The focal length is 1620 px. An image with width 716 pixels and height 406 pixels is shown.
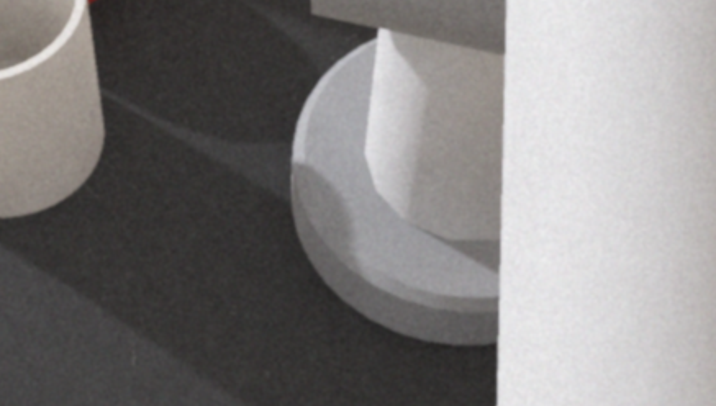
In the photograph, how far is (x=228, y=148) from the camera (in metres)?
0.665

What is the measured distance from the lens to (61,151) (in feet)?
2.040

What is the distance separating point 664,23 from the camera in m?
0.359

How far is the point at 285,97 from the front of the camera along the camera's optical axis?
0.680 metres

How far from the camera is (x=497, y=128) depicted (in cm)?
54.4

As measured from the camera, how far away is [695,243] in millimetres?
353

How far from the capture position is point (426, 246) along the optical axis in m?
0.606

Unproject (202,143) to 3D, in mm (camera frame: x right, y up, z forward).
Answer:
(-63, 24, 665)

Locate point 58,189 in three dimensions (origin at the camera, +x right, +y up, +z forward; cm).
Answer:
(-11.7, 0.5, 64.0)

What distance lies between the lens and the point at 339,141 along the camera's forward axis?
2.060 ft

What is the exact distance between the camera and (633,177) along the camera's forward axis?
35.7 centimetres
